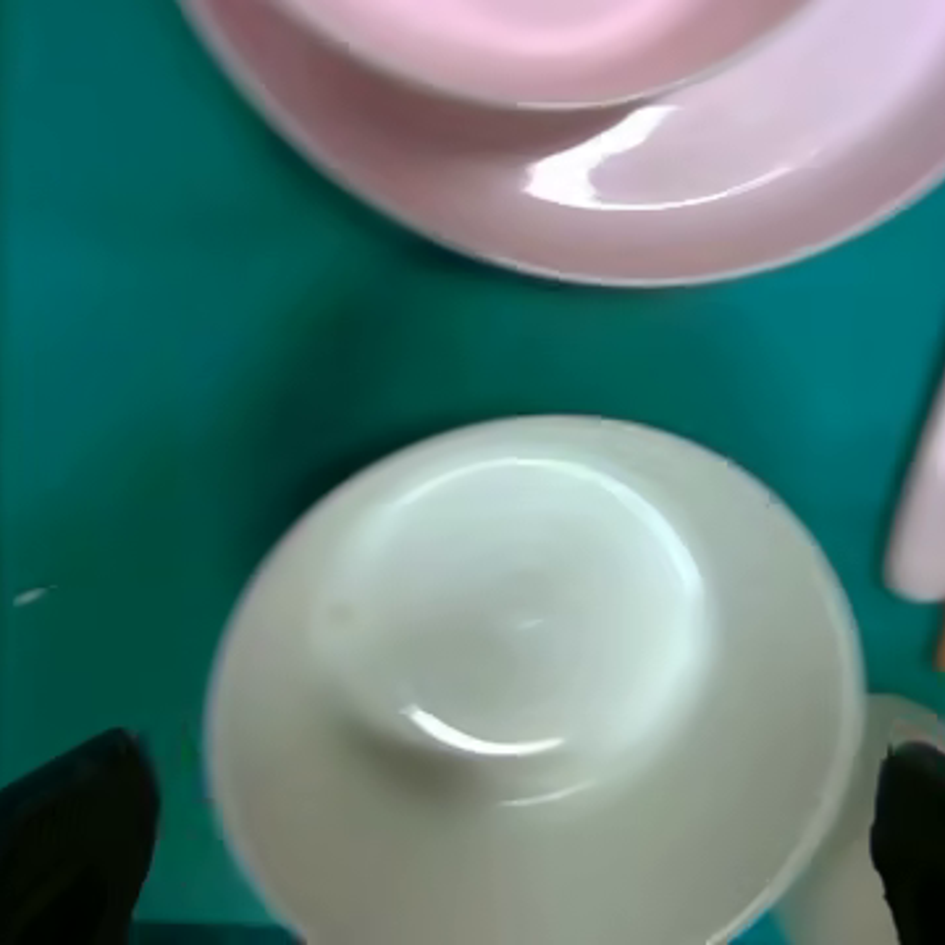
In which direction, left or right, would the pink plate at (702, 185) travel across the frame if it were taken away from the middle?
right
Which way should the pink plate at (702, 185) slide to get farther from the centre of the photo, right or left?
right
